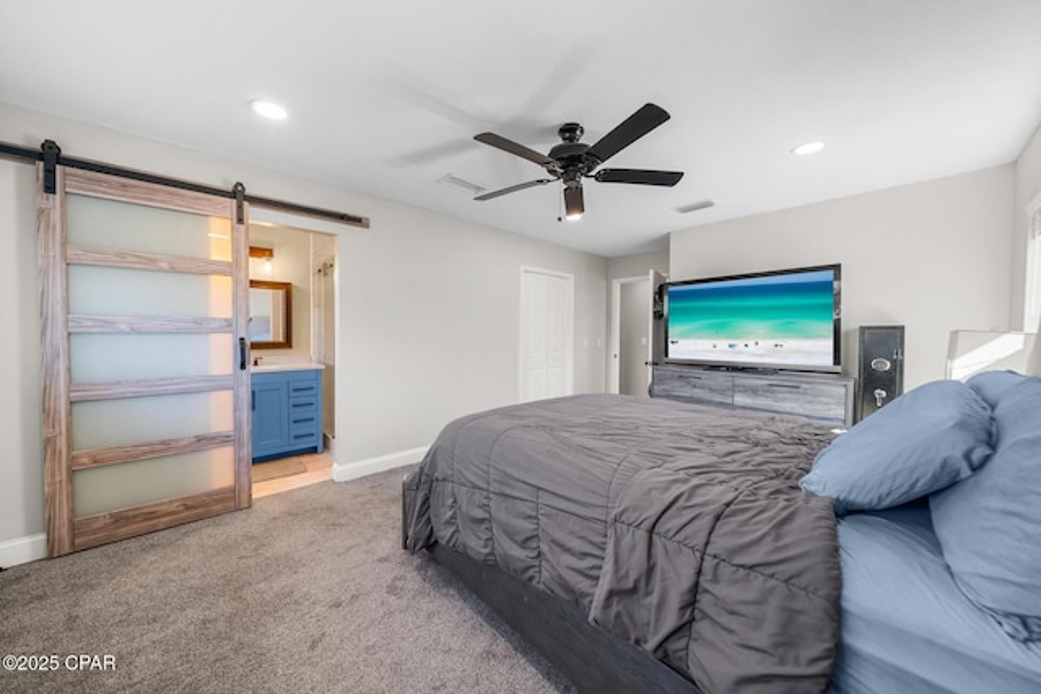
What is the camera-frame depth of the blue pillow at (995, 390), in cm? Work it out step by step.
Edge pixels: (989, 407), (1023, 375)
Actual size across the view ≈ 14.9 cm
Size in pixels = √((1023 − 989)² + (407 − 375)²) = 47 px
Focal length ≈ 390 px
Depth = focal length × actual size / size in pixels = 390 × 14.9 / 47 = 123.6 cm
